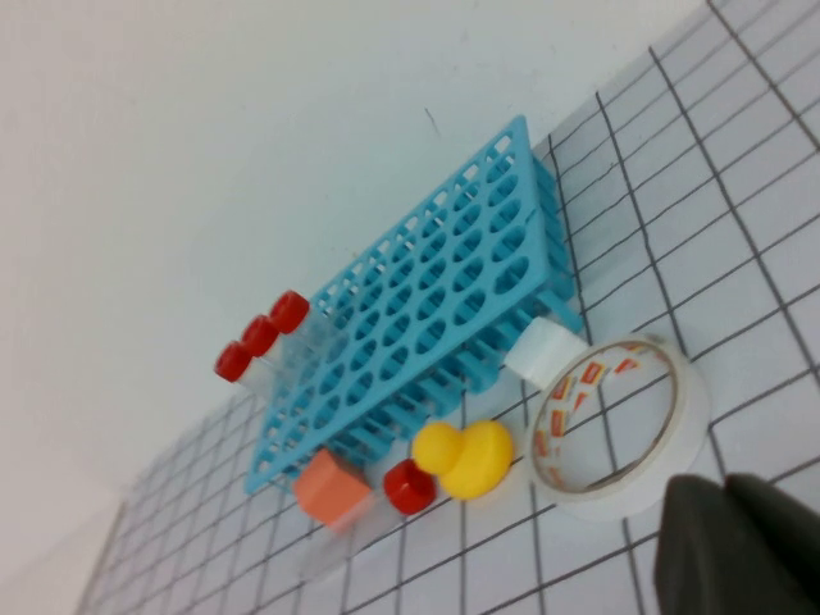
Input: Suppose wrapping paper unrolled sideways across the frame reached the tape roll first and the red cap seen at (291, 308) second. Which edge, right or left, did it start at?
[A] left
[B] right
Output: B
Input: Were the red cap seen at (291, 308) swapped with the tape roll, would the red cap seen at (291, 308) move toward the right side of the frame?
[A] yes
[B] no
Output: A
